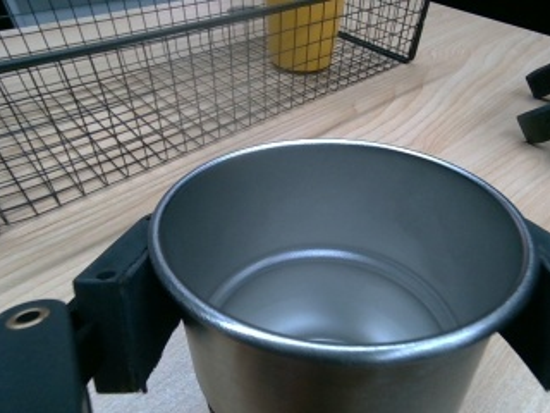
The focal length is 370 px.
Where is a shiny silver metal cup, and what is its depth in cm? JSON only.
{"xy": [341, 253], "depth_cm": 12.6}
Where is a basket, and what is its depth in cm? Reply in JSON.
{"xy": [133, 67], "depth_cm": 33.6}
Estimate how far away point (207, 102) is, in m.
0.30
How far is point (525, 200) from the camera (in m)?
0.23
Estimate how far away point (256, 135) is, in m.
0.27
